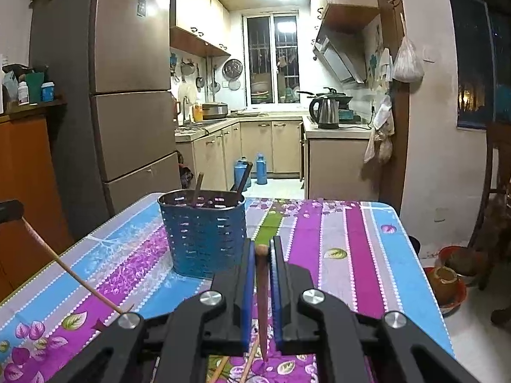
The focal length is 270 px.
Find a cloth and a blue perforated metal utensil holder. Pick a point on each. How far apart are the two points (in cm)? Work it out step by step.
Cloth: at (355, 248), depth ≈ 51.1 cm
Blue perforated metal utensil holder: at (207, 235), depth ≈ 41.4 cm
Offset in the image plane ≈ 28.5 cm
Depth offset = 51.1 - 41.4 = 9.7 cm
Total distance = √(offset in the image plane² + depth offset²) = √(28.5² + 9.7²) = 30.1 cm
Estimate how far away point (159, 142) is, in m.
1.276
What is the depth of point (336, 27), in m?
1.959
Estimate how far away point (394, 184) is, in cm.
152.9
